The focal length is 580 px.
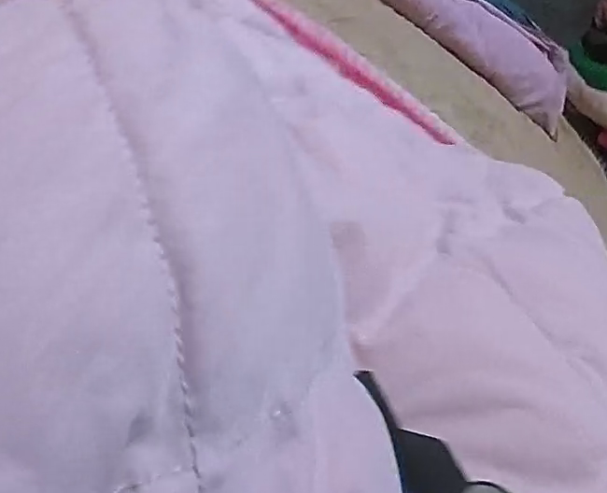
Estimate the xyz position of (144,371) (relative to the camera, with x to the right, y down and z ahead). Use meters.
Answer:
(-0.019, 0.016, 0.068)

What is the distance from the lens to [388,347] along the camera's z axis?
0.15 m

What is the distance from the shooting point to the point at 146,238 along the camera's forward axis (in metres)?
0.07

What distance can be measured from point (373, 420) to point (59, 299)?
2.12 inches

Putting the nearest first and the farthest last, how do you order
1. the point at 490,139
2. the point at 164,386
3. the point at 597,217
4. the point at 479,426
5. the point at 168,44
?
the point at 164,386
the point at 168,44
the point at 479,426
the point at 490,139
the point at 597,217

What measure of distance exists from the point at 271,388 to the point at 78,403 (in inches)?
1.14

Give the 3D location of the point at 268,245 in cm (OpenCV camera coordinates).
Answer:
(-0.5, 0.0, 8.8)

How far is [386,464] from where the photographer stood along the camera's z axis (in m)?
0.09

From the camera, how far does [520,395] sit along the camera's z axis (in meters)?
0.14

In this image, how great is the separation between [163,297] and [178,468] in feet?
0.07

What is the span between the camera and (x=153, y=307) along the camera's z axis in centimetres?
7.1

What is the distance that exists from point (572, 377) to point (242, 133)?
0.13 metres

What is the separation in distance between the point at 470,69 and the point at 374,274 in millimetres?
999

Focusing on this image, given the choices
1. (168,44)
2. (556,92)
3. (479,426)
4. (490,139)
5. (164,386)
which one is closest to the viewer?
(164,386)

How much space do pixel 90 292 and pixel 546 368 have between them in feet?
0.44

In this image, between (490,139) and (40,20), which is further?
(490,139)

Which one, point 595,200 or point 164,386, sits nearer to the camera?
point 164,386

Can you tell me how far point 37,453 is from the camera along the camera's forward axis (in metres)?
0.06

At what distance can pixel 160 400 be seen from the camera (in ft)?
0.23

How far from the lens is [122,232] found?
0.07 m

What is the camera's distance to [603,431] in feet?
0.48

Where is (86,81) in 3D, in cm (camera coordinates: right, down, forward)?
(-3.1, -2.5, 7.8)

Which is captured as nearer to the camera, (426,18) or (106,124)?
(106,124)
